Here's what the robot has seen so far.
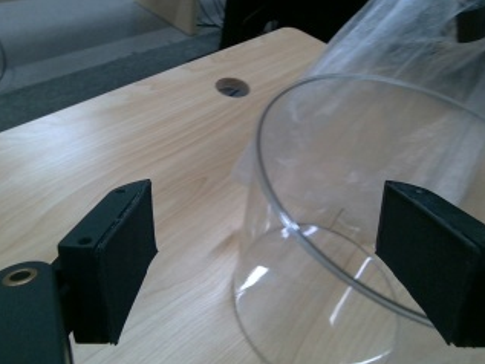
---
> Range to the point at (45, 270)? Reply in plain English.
Around 6.4 centimeters.
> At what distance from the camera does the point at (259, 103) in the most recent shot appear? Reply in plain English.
It's roughly 45.2 centimeters from the lens.
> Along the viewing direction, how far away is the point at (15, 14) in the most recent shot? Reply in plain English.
About 179.0 centimeters from the camera.
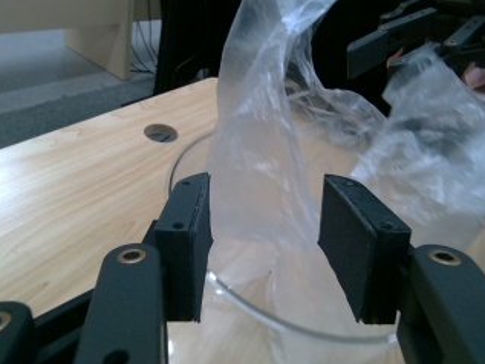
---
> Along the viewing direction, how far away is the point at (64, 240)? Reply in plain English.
About 31.1 centimeters.
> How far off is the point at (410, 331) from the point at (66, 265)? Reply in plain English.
About 29.7 centimeters, straight-line.
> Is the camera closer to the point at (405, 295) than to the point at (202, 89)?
yes
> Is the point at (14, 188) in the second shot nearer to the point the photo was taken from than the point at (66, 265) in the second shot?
no
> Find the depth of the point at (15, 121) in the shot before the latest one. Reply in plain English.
Roughly 125.3 centimeters.
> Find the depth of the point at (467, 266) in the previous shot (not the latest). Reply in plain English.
Its depth is about 6.8 centimeters.
